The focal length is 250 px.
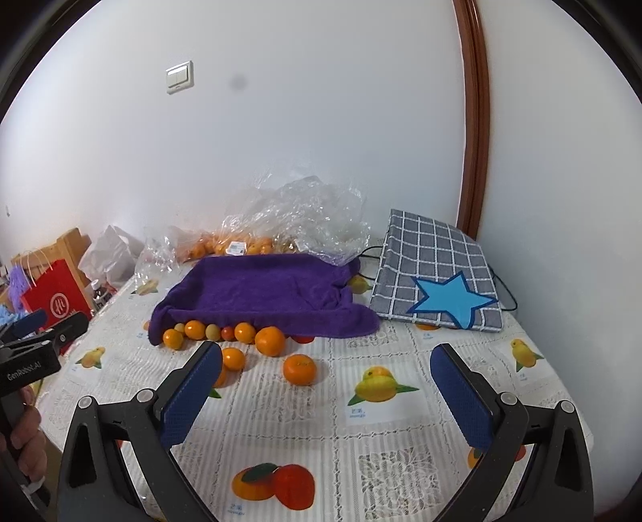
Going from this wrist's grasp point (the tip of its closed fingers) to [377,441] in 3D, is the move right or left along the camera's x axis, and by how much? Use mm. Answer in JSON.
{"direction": "right", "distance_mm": 53}

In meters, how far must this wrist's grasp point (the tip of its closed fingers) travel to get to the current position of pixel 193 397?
0.07

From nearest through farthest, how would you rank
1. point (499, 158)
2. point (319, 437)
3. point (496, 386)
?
point (319, 437)
point (496, 386)
point (499, 158)

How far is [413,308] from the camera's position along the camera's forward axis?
1.238ft

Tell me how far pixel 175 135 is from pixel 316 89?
1.386 ft

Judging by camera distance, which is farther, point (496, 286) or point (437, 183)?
point (437, 183)

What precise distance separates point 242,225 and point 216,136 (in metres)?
0.27

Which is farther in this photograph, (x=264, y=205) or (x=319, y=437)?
(x=264, y=205)

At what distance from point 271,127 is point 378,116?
279 millimetres

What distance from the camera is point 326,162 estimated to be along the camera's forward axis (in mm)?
607

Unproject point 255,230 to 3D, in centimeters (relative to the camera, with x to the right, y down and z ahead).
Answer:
(-18.8, -11.2, 63.0)

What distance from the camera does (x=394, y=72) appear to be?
468mm

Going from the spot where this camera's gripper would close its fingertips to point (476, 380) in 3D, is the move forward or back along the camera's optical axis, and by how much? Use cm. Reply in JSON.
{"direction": "back", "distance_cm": 5.6}

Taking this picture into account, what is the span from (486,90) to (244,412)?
2.776ft

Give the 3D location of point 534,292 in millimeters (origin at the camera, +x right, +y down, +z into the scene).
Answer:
(443, 41, 386)

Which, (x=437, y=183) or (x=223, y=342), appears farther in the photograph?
(x=437, y=183)

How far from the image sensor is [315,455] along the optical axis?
205 millimetres

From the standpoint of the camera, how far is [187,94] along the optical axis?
474mm

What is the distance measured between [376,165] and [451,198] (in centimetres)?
25.1

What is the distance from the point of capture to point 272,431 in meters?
0.23

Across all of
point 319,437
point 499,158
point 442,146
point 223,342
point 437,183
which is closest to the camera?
point 319,437

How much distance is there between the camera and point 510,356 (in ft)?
0.93

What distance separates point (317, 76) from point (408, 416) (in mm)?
714

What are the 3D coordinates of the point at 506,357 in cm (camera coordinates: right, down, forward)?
(27.3, 12.7, 28.4)

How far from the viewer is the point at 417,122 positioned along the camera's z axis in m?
0.54

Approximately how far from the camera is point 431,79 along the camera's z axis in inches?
18.39

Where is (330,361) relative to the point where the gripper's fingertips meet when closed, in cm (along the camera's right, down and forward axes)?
(0.4, 8.4, 19.2)
